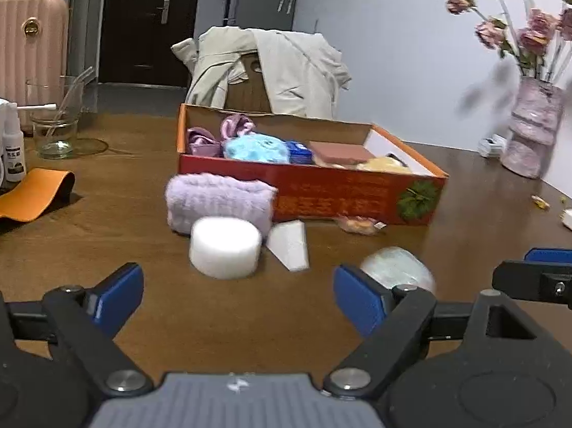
Query: If the gripper traveled in a straight line from the camera to each object, which trip would be shorter, the white round sponge or the light blue plush toy?
(A) the light blue plush toy
(B) the white round sponge
Result: B
Query: If a grasp were aimed at the exact centre of this view, on which side of the pink suitcase at column 2, row 29 would the gripper close, left or right?
(A) left
(B) right
Result: B
